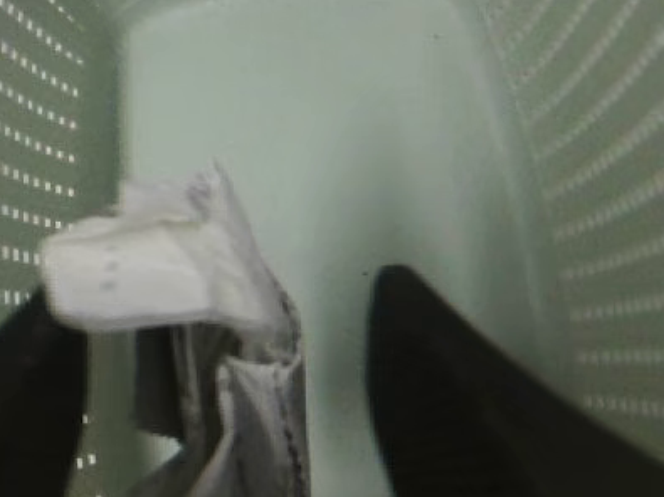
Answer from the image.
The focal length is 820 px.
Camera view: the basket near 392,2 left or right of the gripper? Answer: right
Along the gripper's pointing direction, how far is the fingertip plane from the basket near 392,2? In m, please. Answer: 0.124 m
